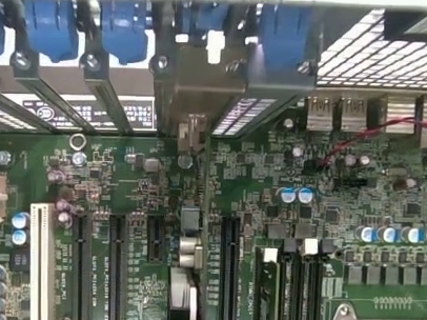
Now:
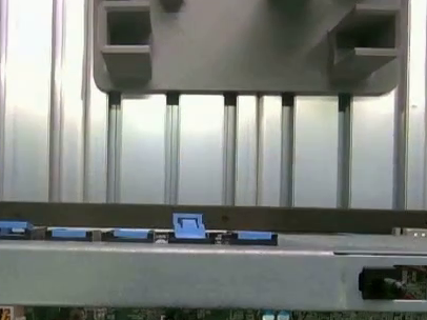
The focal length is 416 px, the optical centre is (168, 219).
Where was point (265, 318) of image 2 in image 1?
[285, 196]
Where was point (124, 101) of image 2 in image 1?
out of view
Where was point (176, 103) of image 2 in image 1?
out of view
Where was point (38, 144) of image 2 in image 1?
hidden
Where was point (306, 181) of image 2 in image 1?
hidden
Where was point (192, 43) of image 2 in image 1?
out of view
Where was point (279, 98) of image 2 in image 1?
out of view
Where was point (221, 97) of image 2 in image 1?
out of view
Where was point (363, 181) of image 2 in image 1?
hidden
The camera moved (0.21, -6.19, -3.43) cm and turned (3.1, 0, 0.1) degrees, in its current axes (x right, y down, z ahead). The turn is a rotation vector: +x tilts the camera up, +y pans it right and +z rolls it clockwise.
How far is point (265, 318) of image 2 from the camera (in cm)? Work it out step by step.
Match in image 1: (285, 196)
Lens distortion: small
Without the rotation = (285, 196) rotated by (-3.1, 0, -0.1) degrees = (285, 218)
Disparity in y = 218 - 318 = -100 px
Pixels from centre = 218 - 219 = -1 px
Depth = (focal length * move down - pixels from centre * move ahead) / disparity = (416 * (-6.19) - (-1) * (-3.43)) / (-100) = (-2575.04 - 3.43) / (-100) = -2578.47 / (-100) = 25.8 cm
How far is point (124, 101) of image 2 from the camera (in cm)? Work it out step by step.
Match in image 1: out of view, so can't triangulate
Depth ≈ 28.4 cm
